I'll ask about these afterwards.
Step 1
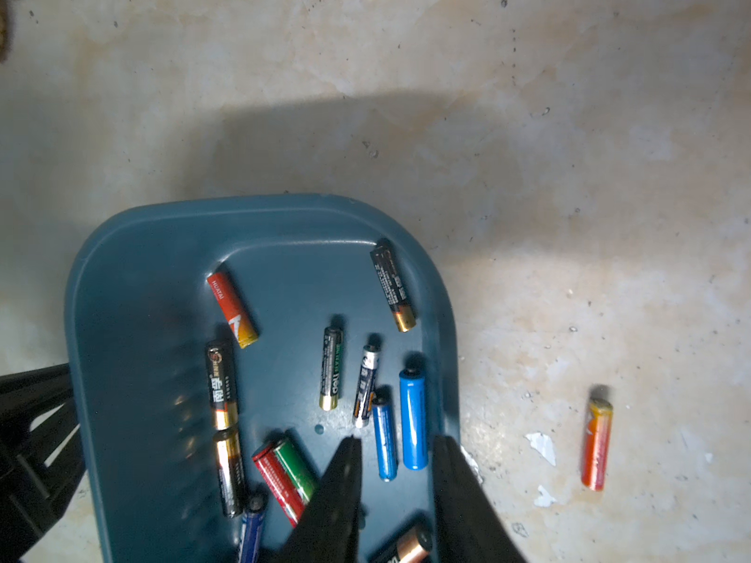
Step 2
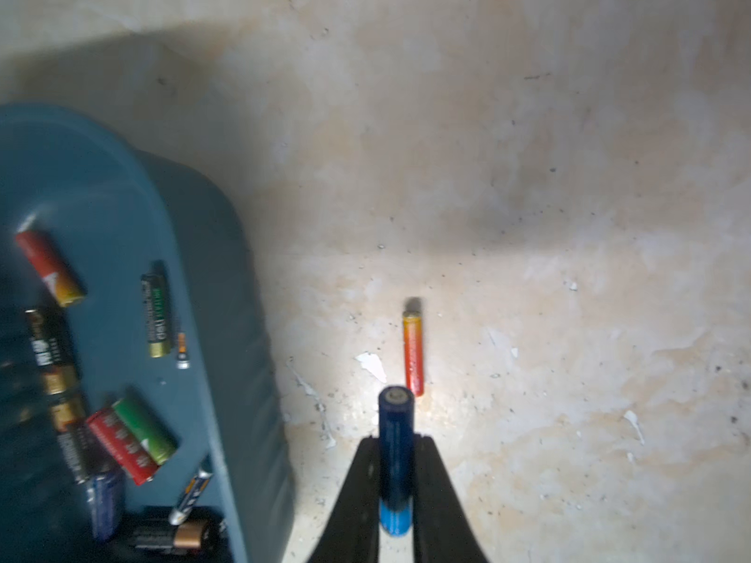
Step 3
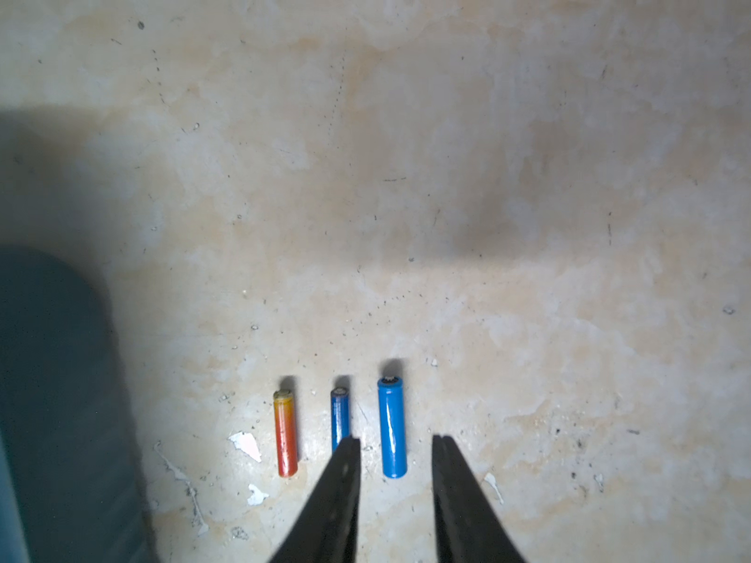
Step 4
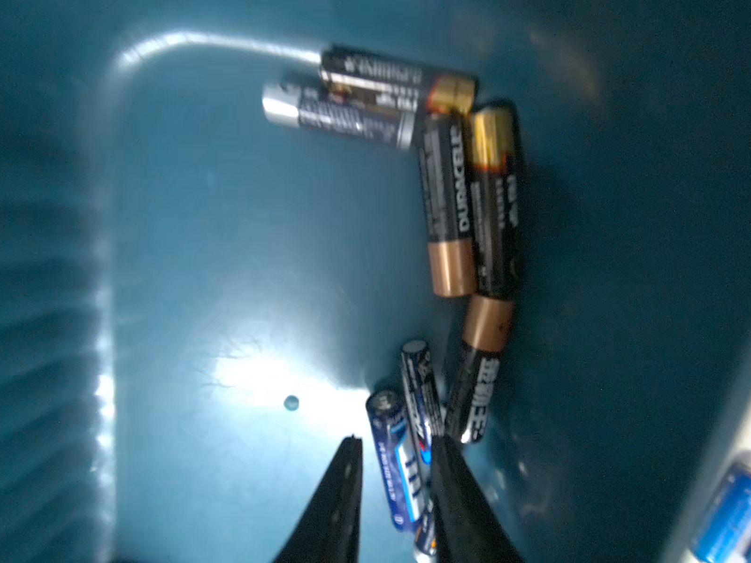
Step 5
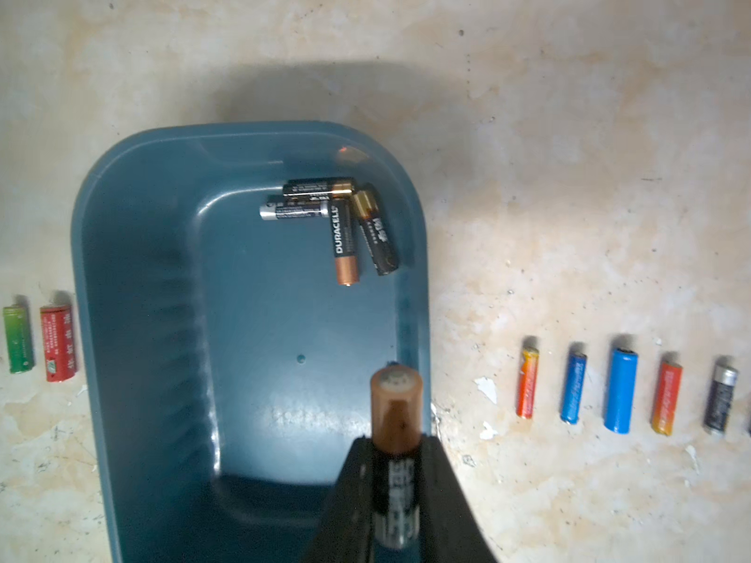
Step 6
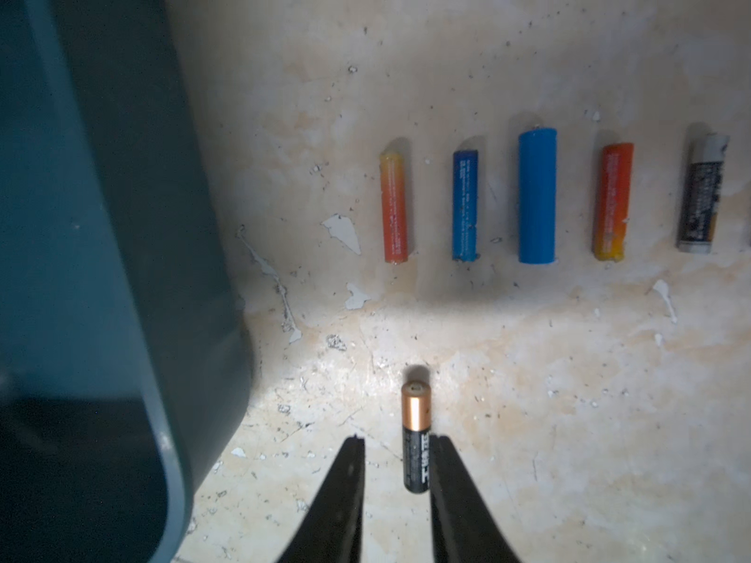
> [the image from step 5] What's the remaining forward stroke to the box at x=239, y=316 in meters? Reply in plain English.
The box at x=239, y=316: 0.114 m.
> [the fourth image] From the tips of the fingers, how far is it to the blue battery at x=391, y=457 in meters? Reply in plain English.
Looks like 0.013 m.
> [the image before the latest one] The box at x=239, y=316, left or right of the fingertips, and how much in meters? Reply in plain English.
Estimate: 0.096 m left.
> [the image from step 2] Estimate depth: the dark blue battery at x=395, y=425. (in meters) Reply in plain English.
Roughly 0.079 m.
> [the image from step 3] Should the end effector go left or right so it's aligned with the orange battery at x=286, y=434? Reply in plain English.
Looks like left.
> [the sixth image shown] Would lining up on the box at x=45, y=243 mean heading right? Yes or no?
No
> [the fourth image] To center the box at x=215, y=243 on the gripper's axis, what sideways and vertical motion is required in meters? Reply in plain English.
Adjust 0.055 m left and 0.051 m up.
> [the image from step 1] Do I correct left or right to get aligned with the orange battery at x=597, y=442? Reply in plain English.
Right, I think.
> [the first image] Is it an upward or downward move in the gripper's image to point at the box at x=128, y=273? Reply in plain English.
Looks like up.
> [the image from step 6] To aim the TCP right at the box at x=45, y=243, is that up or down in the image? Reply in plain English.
Up, as the camera sees it.
